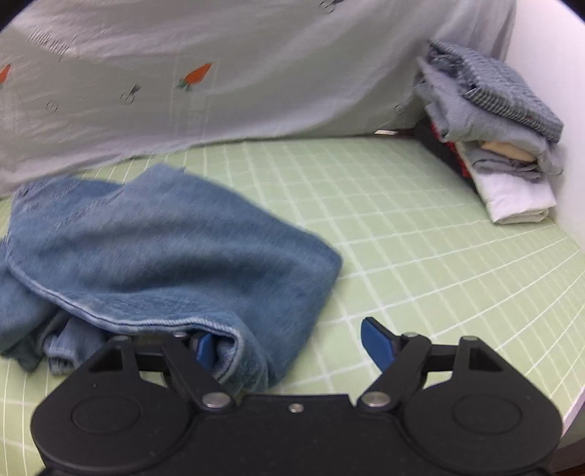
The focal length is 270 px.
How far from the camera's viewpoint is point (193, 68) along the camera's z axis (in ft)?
1.252

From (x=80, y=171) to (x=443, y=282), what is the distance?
67.3 cm

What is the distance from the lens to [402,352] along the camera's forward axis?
0.079m

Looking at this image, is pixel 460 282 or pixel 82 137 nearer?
pixel 460 282

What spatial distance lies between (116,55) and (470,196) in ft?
2.313

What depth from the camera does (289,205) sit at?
36.4cm

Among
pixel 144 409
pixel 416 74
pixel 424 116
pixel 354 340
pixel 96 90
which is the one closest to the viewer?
pixel 144 409

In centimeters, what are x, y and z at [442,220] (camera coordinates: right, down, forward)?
(22.1, -4.7, 37.3)

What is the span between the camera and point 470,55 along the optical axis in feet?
1.162

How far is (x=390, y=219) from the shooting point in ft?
1.189

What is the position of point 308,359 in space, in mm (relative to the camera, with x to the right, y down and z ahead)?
(9, 89, 213)

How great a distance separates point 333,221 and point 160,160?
0.346 metres

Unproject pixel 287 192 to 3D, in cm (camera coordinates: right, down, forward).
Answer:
(-1.4, -8.5, 38.7)

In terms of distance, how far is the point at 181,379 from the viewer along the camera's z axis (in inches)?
2.46

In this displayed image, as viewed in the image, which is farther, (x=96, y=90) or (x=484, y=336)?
(x=96, y=90)

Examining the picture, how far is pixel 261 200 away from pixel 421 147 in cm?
45.3

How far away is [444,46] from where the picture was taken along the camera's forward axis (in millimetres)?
364

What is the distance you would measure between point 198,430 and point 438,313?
0.884 ft

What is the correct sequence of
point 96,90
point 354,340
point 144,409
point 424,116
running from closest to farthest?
1. point 144,409
2. point 354,340
3. point 96,90
4. point 424,116

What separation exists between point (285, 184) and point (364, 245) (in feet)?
0.518

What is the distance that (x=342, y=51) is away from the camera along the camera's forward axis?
0.415 m

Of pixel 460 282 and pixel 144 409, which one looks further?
pixel 460 282

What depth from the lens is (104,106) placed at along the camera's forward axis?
14.74 inches
